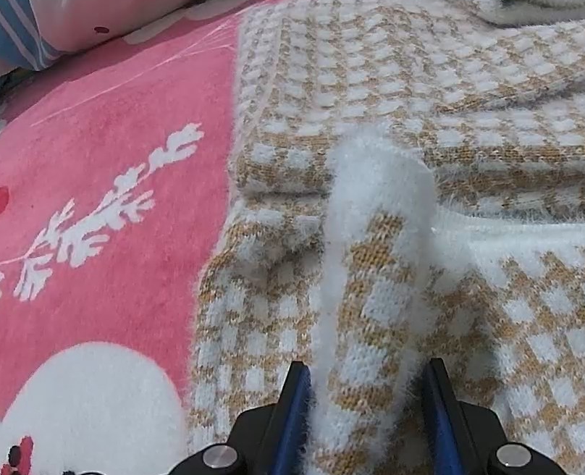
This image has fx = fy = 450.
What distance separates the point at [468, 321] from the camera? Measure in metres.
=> Around 0.110 m.
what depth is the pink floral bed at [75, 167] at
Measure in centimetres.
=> Looks like 28.2 cm.
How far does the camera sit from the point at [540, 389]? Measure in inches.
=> 3.7 in from the camera.
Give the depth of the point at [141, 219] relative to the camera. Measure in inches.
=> I'd say 8.4 in.
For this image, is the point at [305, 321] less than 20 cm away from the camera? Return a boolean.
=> True
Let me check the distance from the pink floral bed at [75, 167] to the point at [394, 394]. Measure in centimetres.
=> Roughly 27.3 cm in a straight line.
